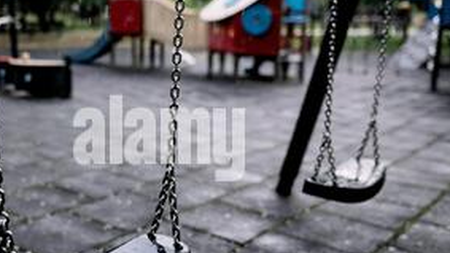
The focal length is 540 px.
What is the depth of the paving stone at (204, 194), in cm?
402.7
